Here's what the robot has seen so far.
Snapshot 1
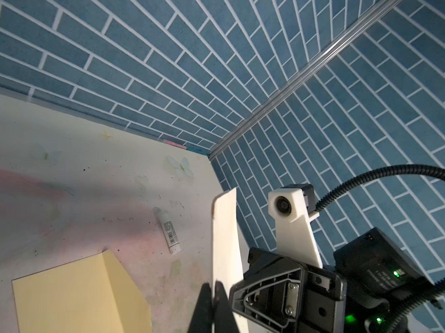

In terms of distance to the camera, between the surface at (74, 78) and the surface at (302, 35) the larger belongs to the surface at (302, 35).
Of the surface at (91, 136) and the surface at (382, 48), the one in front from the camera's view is the surface at (91, 136).
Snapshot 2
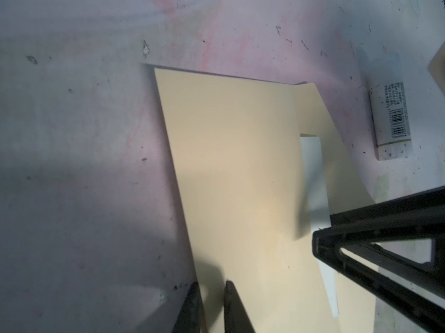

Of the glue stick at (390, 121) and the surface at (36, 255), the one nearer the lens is the surface at (36, 255).
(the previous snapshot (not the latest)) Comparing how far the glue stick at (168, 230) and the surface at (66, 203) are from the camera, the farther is the glue stick at (168, 230).
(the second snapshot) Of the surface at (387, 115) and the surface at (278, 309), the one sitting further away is the surface at (387, 115).
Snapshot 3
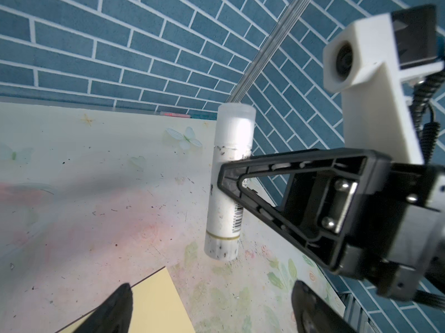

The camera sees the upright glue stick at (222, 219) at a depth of 124 millimetres.
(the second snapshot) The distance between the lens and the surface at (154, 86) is 98 millimetres.
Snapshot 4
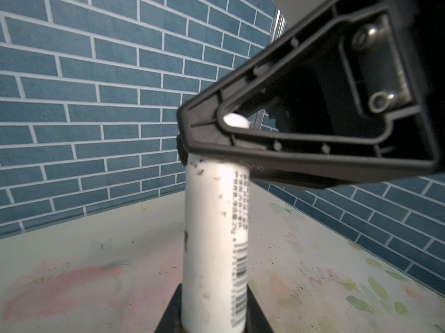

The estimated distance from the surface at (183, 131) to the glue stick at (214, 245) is 37 millimetres.
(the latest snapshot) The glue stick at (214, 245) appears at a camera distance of 62 millimetres.
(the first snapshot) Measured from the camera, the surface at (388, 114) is 606 millimetres away.
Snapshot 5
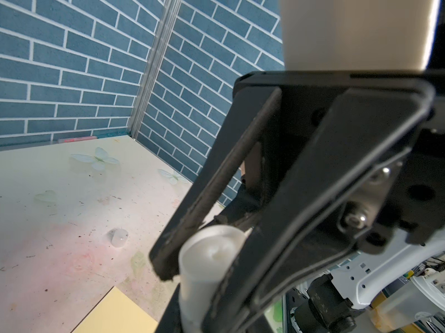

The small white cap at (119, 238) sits 349 millimetres from the camera.
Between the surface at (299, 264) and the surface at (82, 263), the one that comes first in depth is the surface at (299, 264).
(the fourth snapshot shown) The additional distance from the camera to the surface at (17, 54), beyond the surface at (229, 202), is 258 millimetres.
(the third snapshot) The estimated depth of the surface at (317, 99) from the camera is 593 millimetres.
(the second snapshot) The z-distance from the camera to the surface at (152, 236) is 87 millimetres.
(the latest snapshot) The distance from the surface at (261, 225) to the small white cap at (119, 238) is 387 millimetres.
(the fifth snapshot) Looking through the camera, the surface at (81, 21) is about 432 millimetres away.
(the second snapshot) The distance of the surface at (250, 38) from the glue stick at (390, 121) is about 164 millimetres.
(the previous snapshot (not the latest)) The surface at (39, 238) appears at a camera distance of 371 millimetres.
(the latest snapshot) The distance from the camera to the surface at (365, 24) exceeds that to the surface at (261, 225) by 20 millimetres.
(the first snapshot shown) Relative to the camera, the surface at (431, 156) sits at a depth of 547 millimetres.
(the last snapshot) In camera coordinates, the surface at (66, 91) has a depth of 475 millimetres.
